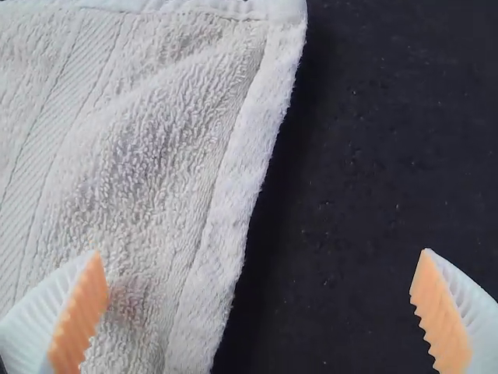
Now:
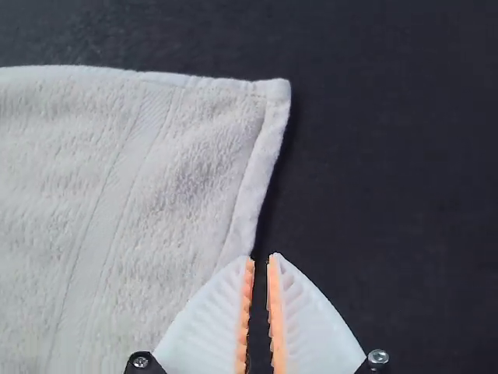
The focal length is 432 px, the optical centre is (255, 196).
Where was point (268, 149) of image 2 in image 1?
[269, 99]
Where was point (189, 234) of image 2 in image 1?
[135, 253]
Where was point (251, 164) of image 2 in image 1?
[242, 126]
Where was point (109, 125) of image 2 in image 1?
[28, 76]
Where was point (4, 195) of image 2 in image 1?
out of view
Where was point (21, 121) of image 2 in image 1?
out of view
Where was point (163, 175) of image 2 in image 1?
[93, 150]
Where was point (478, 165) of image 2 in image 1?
out of view
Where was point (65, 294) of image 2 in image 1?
out of view
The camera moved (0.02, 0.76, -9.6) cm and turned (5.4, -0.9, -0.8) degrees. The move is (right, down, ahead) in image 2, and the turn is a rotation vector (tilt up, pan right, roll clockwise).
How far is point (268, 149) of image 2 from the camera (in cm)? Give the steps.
In image 1: (269, 99)
Lens distortion: small
With the camera's turn undone = (269, 99) rotated by (-5.4, 0.9, 0.8) degrees = (277, 141)
Parallax in x = 277 − 268 = 9 px, too small to triangulate
Depth by eye ≈ 22.3 cm
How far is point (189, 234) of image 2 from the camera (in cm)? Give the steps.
In image 1: (135, 253)
Lens distortion: too large to triangulate
Depth by eye ≈ 21.2 cm
